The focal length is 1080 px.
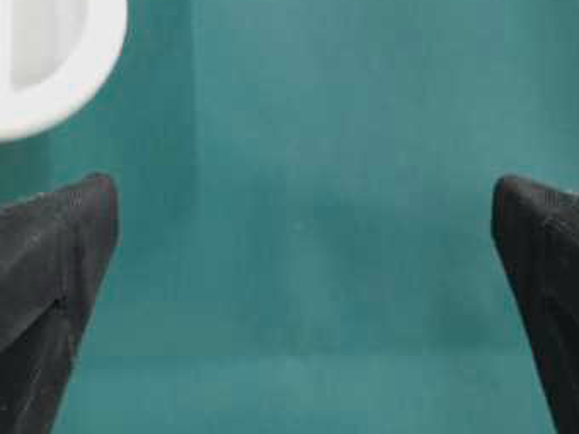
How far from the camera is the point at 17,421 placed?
0.433ft

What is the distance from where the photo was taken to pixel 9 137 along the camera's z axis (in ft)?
0.86

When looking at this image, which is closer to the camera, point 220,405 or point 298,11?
point 220,405

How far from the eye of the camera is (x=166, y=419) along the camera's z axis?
28.1 cm

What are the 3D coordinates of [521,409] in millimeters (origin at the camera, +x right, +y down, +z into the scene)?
(59, 49, 279)

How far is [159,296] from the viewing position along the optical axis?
0.947 ft

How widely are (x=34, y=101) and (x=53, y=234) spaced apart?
135mm

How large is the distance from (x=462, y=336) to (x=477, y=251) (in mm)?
23

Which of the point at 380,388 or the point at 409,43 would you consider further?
the point at 409,43

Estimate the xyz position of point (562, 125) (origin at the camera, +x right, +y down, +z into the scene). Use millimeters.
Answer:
(75, -25, 296)

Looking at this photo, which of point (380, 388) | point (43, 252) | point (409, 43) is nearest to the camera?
point (43, 252)

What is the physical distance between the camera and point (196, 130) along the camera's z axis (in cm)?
29.9

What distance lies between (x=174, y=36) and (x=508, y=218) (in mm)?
169

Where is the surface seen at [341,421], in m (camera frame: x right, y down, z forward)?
(0.013, 0.052, 0.280)

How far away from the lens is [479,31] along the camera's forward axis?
304 mm

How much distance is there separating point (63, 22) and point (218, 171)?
0.06 metres

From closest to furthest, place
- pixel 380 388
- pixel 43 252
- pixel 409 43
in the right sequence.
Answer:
1. pixel 43 252
2. pixel 380 388
3. pixel 409 43

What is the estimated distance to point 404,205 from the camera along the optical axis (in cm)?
29.2

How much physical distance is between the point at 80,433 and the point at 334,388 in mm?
66

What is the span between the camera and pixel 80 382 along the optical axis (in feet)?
0.93

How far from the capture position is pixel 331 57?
30.3cm

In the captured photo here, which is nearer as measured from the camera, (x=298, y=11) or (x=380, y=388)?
(x=380, y=388)

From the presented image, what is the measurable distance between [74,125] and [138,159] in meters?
0.02
